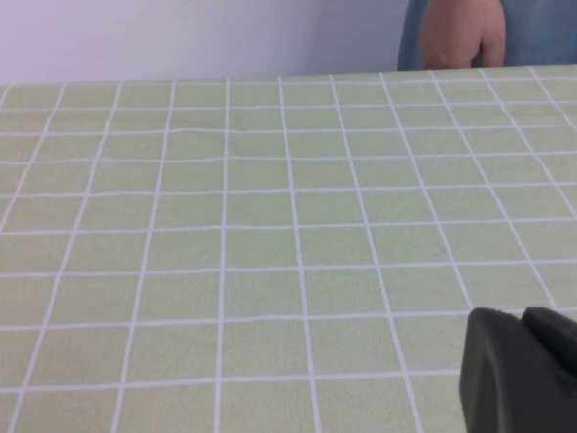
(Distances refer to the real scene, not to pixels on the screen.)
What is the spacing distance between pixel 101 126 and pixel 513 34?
46.0 cm

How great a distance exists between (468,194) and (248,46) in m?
0.451

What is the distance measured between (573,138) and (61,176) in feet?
1.423

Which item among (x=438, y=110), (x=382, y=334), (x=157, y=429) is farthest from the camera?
(x=438, y=110)

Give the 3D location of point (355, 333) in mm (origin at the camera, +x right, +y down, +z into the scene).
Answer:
(41, 71, 355)

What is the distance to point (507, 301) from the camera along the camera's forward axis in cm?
37.4

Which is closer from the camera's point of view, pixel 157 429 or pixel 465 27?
pixel 157 429

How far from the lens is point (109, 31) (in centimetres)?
76.6

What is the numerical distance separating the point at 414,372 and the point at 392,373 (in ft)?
0.040

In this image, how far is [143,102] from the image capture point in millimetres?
574

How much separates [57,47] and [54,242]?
1.450 ft

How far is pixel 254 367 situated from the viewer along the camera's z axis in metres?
0.336

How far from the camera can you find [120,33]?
0.770m

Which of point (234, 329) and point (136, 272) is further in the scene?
point (136, 272)

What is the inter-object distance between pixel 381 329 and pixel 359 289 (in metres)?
0.035

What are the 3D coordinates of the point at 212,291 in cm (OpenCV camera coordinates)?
(-4.9, 4.9, 38.0)

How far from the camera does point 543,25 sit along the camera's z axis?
2.174ft

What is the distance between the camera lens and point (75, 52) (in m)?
0.776

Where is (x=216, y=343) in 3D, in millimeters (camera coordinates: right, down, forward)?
(-43, 76, 348)

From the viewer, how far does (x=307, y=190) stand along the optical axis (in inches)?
18.23

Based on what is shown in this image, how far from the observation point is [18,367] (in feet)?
1.106

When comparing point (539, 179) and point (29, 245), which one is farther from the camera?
point (539, 179)

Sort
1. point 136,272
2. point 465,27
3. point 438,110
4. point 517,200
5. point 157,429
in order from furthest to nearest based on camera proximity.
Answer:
point 465,27 → point 438,110 → point 517,200 → point 136,272 → point 157,429
